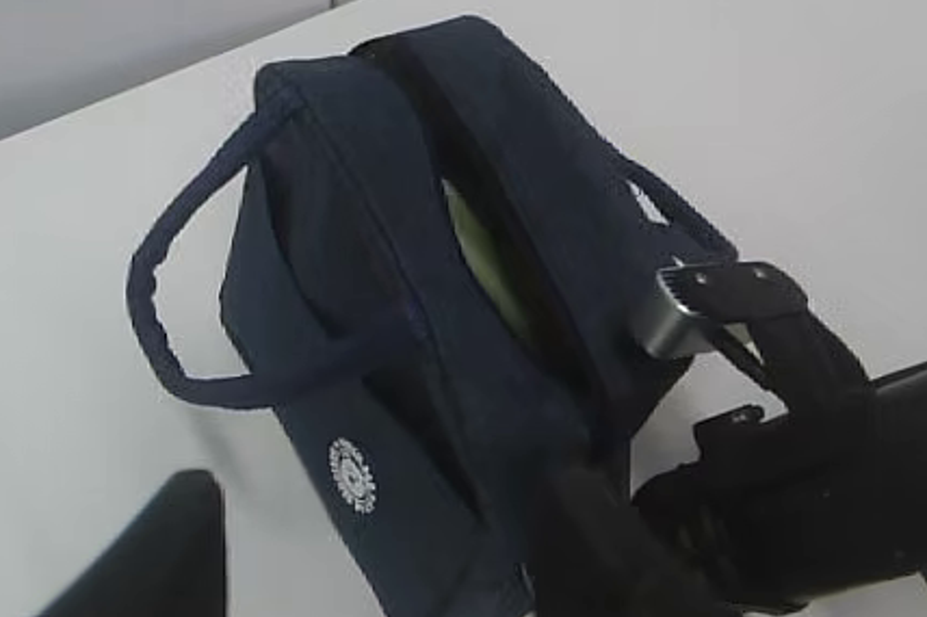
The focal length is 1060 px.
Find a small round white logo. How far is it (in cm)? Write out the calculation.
Location: (354, 481)
Endpoints: (335, 439), (368, 512)
Span in the image = sqrt((368 - 335)^2 + (512 - 439)^2) = 80 px
True span: about 3.3 cm
Distance from the camera = focal length * true span / span in the image = 1060 * 3.3 / 80 = 43.7 cm
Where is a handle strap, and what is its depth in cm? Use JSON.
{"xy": [345, 358], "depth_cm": 39.1}
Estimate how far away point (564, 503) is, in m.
0.109
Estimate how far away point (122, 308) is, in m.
0.587
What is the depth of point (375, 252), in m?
0.373
